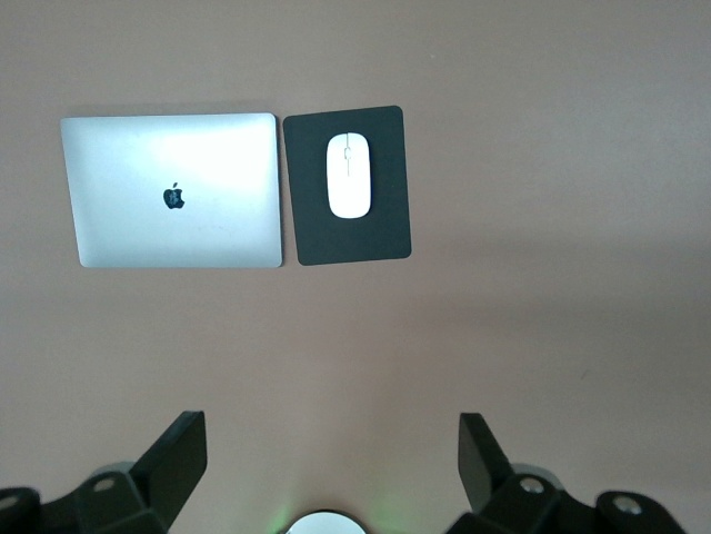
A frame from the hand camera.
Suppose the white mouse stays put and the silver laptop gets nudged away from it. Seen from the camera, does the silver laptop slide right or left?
Left.

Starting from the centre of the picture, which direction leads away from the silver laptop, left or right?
Right.

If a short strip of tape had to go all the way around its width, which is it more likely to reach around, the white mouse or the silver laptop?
The white mouse.

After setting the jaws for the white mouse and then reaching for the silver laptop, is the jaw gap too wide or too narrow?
Too narrow.

